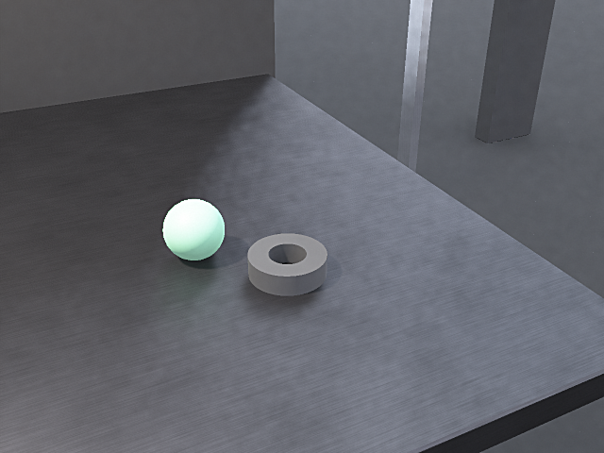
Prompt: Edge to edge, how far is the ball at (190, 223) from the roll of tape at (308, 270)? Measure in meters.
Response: around 0.026 meters

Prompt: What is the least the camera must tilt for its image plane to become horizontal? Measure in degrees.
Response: around 60°

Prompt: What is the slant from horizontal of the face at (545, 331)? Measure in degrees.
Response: around 0°

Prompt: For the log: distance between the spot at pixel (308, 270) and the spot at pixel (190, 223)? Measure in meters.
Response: around 0.105 meters

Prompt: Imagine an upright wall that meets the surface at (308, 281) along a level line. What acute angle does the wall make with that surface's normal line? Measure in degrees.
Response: around 90°

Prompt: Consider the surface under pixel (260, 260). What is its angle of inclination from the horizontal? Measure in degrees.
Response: around 0°

